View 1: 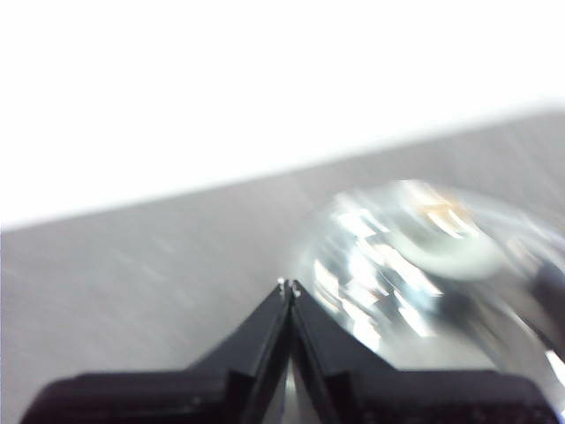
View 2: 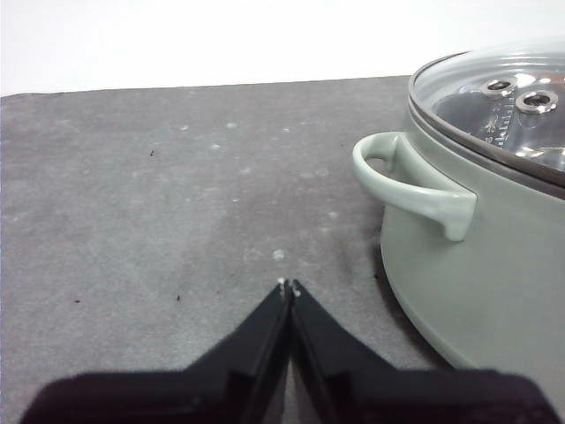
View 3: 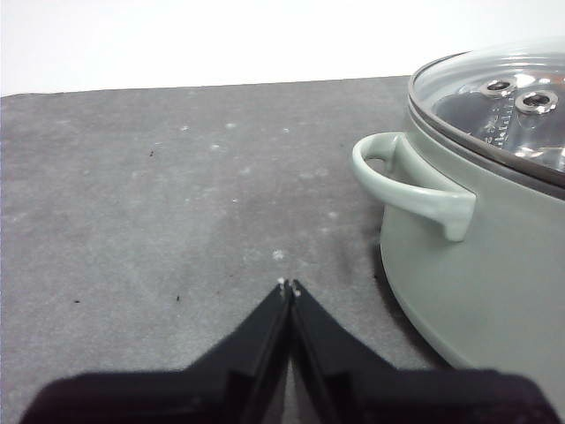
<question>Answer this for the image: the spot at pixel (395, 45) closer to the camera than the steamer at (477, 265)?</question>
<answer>no</answer>
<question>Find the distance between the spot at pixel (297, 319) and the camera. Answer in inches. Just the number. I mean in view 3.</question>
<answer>4.0</answer>
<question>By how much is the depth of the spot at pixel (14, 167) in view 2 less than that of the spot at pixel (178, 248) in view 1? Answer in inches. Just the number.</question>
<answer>5.5</answer>
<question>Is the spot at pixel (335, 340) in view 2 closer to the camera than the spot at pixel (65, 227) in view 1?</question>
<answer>yes</answer>
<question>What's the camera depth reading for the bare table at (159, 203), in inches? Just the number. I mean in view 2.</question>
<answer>16.1</answer>
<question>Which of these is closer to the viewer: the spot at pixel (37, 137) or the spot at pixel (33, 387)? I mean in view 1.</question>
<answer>spot at pixel (33, 387)</answer>
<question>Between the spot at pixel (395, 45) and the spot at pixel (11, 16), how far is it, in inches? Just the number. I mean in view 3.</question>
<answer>25.9</answer>
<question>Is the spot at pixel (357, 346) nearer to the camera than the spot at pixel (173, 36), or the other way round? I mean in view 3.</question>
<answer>spot at pixel (357, 346)</answer>
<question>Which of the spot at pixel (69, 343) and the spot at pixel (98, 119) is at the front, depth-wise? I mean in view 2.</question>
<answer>spot at pixel (69, 343)</answer>
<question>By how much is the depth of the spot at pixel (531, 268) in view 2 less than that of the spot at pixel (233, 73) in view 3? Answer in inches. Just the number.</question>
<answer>22.4</answer>
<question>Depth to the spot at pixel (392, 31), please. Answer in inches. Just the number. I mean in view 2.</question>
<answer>28.3</answer>
